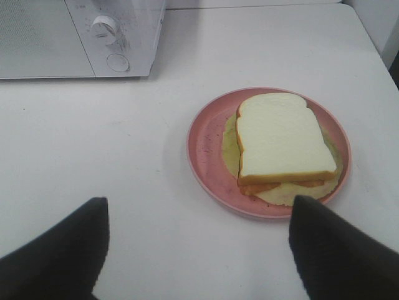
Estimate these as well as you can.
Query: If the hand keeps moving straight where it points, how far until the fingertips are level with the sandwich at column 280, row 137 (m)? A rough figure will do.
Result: 0.25 metres more.
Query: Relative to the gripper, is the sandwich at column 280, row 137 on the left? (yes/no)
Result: No
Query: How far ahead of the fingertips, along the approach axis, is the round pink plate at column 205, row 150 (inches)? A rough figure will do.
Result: Close to 12 inches.
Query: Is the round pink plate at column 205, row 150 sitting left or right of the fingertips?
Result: Right, no doubt.
